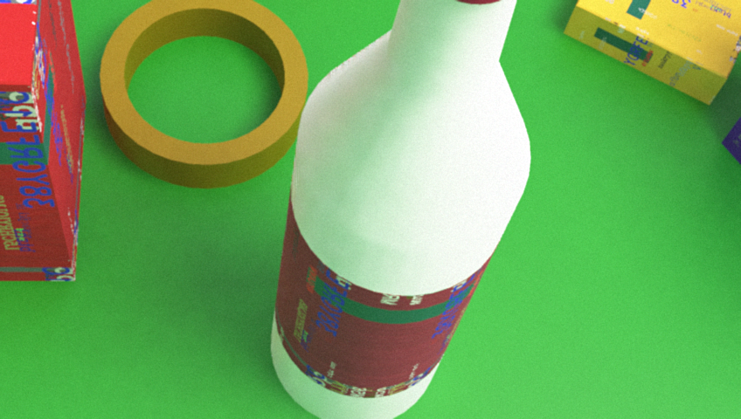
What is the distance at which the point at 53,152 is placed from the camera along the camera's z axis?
0.491 m

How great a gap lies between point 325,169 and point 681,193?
0.294 m

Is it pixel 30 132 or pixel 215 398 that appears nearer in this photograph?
pixel 30 132

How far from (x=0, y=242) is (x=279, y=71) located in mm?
165

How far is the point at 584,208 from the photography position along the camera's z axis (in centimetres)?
62.1

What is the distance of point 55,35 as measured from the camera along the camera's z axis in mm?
493

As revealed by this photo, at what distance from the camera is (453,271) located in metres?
0.416

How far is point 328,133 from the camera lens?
1.274 feet

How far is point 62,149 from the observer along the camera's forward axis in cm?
51.9

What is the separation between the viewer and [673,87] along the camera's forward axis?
65.9 cm

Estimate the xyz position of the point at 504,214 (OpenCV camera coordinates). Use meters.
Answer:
(0.042, 0.002, 0.400)

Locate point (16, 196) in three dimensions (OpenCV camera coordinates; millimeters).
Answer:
(-139, -5, 496)

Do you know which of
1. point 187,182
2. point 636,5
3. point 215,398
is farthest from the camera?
point 636,5

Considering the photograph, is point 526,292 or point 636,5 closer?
point 526,292

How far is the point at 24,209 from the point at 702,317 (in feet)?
1.035

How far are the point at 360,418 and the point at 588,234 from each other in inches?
5.93

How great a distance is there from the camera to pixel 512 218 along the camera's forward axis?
2.014ft

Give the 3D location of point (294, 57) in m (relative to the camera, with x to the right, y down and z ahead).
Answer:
(-0.037, -0.074, 0.612)

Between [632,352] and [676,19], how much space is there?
0.578 feet

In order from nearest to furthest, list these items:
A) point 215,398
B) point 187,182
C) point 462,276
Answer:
point 462,276 → point 215,398 → point 187,182

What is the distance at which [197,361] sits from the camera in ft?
1.847

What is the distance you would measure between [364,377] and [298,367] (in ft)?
0.121
